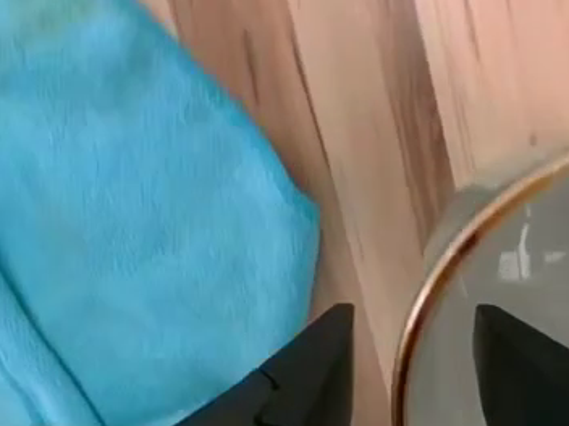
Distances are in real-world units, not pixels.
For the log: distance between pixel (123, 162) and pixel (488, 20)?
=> 5.8 inches.
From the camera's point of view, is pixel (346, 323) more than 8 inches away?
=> No.
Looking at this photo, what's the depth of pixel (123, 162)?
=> 8.6 inches.
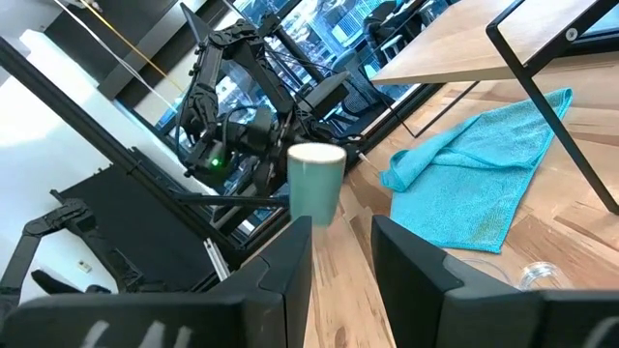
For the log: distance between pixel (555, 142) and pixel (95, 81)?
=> 133.9 inches.
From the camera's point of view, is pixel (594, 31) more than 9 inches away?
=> Yes.
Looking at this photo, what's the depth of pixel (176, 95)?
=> 115.5 inches.
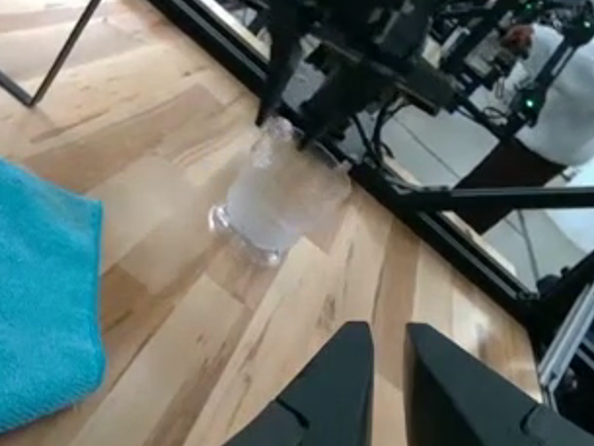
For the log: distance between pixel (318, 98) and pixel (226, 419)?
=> 10.0 inches.
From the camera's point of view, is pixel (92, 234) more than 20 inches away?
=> No.
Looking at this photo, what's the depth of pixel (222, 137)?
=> 23.6 inches.
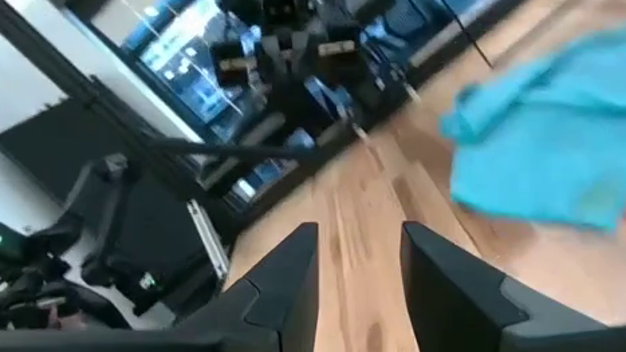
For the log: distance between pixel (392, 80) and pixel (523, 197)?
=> 16.5 inches.
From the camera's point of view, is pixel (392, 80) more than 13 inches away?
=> Yes.
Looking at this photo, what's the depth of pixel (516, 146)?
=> 16.2 inches.
